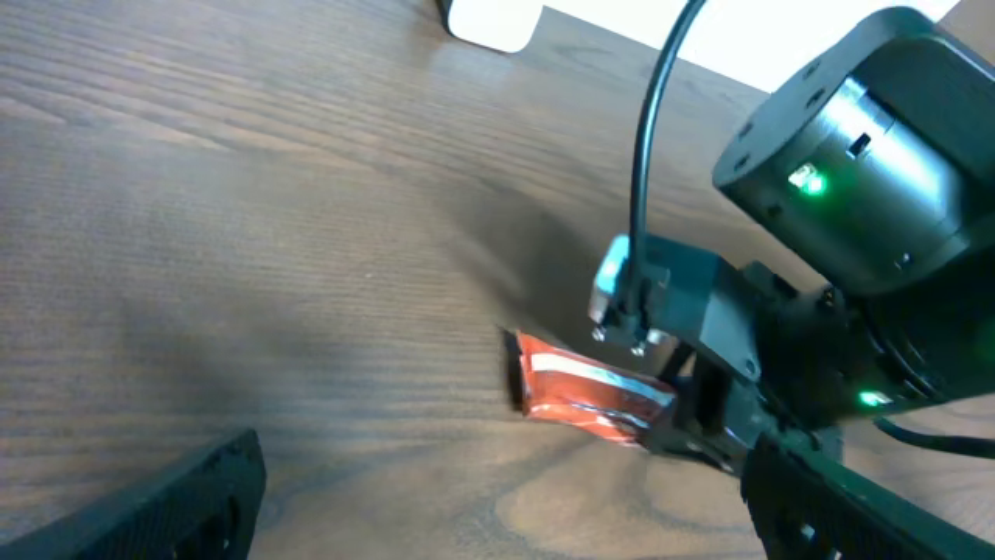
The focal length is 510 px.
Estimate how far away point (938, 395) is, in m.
0.174
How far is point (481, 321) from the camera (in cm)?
30.4
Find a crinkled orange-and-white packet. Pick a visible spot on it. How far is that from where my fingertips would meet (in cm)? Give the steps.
Where the fingertips would meet: pixel (495, 459), depth: about 9.5 cm
Crinkled orange-and-white packet: pixel (582, 394), depth: about 29.4 cm
Forward = object depth - fingertip depth = 29.4 - 9.5 = 19.9 cm
Right of the fingertips: about 4.9 cm
Down from the fingertips: about 3.2 cm
Straight-line distance = sqrt(forward^2 + right^2 + down^2) = sqrt(19.9^2 + 4.9^2 + 3.2^2) = 20.7 cm
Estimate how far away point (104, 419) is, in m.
0.193
